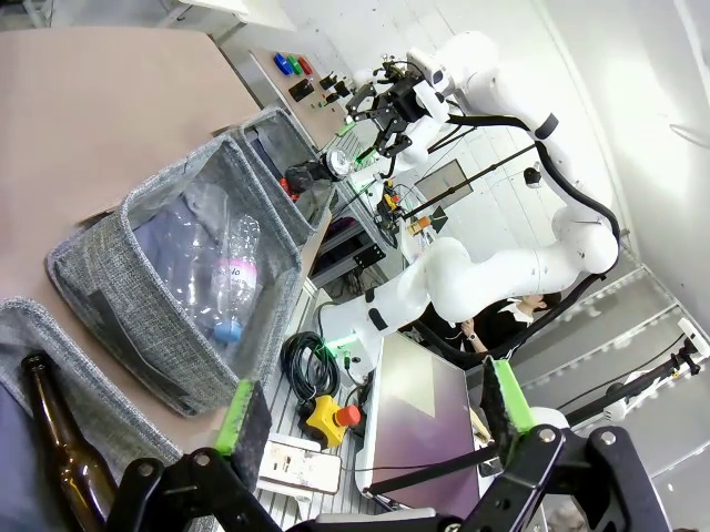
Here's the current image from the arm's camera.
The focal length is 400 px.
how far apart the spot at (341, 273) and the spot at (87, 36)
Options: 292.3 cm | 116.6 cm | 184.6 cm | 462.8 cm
184.6 cm

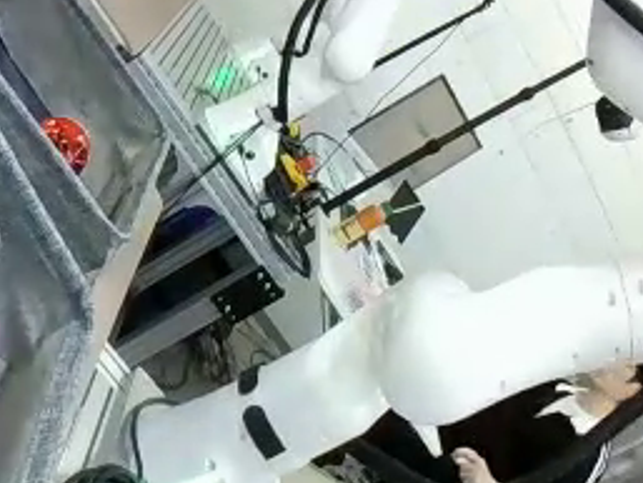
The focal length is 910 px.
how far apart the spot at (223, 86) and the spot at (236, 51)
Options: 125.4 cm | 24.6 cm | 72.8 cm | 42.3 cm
42.3 cm

